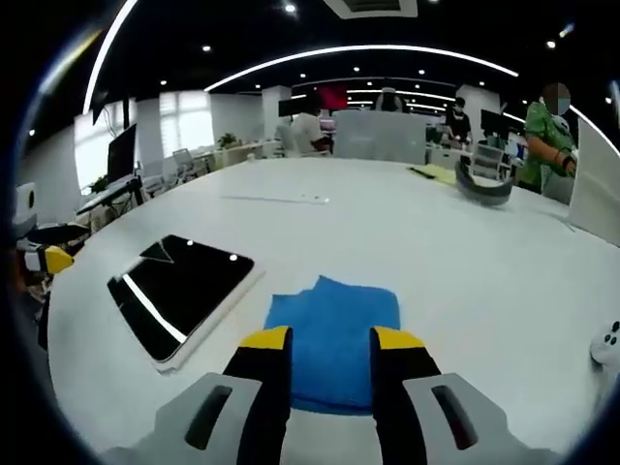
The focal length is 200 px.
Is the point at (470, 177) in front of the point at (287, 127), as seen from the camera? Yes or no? Yes
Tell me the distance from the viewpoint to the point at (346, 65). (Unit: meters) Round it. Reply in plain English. 3.8 m or so.
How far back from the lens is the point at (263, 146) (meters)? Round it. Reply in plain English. It's about 3.4 m away.
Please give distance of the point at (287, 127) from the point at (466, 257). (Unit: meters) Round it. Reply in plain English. Somewhere around 1.9 m.
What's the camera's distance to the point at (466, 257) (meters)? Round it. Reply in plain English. 0.2 m from the camera.
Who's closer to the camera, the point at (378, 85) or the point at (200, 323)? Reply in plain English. Should be the point at (200, 323).
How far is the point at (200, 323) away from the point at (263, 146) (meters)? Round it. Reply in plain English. Best guess: 3.8 m.
